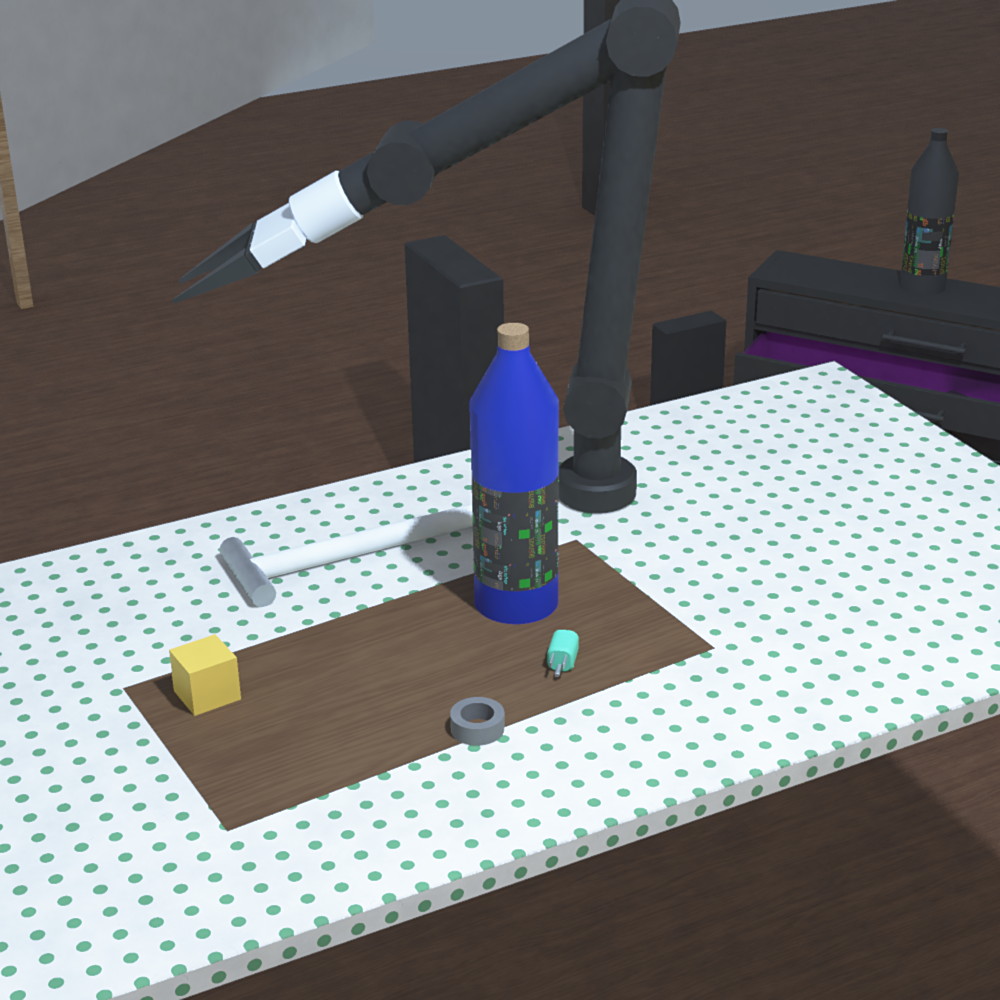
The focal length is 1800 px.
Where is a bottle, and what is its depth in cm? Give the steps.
Pixel: (515, 485)
Endpoints: (471, 473), (558, 473)
Size in pixels = 558 - 471 = 87 px
Real size: about 8.6 cm
Distance = focal length * real size / size in pixels = 1800 * 8.6 / 87 = 177.9 cm
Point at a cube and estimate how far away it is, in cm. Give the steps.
Pixel: (205, 674)
Endpoints: (194, 641), (216, 707)
Size in pixels = sqrt((216 - 194)^2 + (707 - 641)^2) = 70 px
Real size: about 6.7 cm
Distance = focal length * real size / size in pixels = 1800 * 6.7 / 70 = 172.3 cm
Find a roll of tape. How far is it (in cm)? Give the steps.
Pixel: (477, 730)
Endpoints: (451, 721), (503, 721)
Size in pixels = 503 - 451 = 52 px
Real size: about 4.8 cm
Distance = focal length * real size / size in pixels = 1800 * 4.8 / 52 = 166.2 cm
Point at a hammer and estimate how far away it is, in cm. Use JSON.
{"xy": [332, 550], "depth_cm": 194.2}
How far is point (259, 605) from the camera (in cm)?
187.9
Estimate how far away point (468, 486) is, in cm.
210.3
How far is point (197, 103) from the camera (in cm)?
592.6
